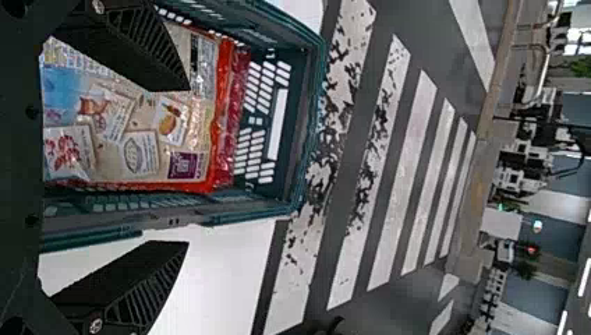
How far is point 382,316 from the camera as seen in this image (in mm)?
3526

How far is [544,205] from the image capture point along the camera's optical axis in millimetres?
11240

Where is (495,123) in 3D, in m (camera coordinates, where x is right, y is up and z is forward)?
(3.693, 0.787, 5.544)

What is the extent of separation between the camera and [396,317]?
12.971 ft

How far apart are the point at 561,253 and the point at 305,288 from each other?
516.34 inches

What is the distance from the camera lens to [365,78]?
2.171m

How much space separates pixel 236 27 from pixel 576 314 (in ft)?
42.235

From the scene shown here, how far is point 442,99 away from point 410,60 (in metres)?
1.138

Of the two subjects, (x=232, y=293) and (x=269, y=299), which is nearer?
(x=232, y=293)

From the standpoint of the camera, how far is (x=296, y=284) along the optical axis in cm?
202.6

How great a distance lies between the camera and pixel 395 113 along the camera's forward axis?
2.648 metres

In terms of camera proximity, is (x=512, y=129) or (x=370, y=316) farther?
(x=512, y=129)

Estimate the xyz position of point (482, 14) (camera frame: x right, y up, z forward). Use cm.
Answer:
(260.1, 210.5, 415.9)

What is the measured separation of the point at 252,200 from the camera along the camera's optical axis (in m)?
0.341

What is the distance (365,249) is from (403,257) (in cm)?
114.0

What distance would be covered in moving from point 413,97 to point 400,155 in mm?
573

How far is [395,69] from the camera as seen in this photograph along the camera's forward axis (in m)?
2.476

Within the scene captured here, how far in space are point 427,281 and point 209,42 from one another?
539.0 cm

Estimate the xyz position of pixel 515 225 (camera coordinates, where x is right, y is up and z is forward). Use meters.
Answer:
(5.247, -1.421, 7.167)

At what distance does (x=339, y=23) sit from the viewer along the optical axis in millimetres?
1812

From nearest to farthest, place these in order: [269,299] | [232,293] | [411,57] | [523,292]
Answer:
[232,293] → [269,299] → [411,57] → [523,292]

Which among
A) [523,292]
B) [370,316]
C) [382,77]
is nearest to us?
[382,77]

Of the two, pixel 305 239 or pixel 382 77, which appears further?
pixel 382 77
